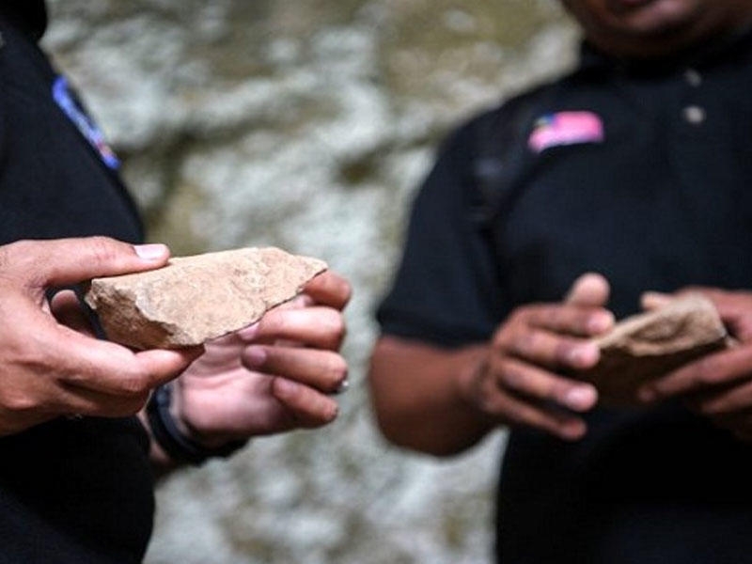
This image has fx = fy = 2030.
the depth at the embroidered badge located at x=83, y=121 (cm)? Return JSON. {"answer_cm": 145.9}
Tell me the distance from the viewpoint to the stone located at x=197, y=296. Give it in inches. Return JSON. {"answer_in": 47.2}
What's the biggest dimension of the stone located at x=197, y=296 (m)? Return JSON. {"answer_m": 0.137}
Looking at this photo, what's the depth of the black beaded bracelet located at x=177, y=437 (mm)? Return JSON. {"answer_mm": 1475}
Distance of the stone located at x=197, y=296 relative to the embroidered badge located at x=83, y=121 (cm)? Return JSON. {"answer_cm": 30.7}
